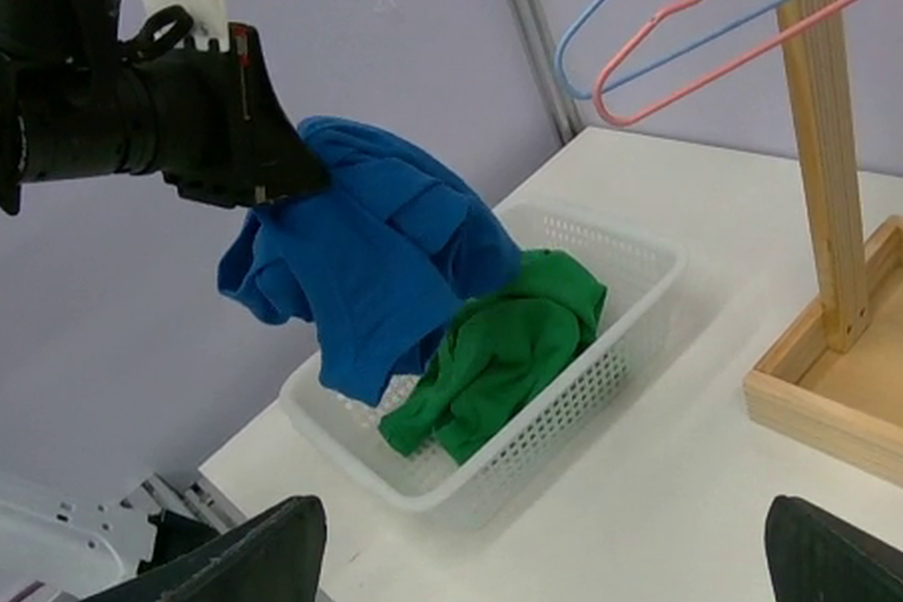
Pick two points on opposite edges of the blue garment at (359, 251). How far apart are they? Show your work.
Real size ≈ 14.9 cm
Opposite edges: (300, 317), (440, 164)
Size in the image = √((440 − 300)² + (317 − 164)²) = 207 px
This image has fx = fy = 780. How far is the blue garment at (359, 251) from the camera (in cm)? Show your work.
Distance from the camera = focal length × real size / size in the image = 780 × 14.9 / 207 = 56.1 cm
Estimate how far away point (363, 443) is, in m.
0.802
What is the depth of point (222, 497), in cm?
84.9
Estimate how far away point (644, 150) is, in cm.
103.3
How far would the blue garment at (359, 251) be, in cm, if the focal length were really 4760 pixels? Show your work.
Distance from the camera = focal length × real size / size in the image = 4760 × 14.9 / 207 = 342.6 cm
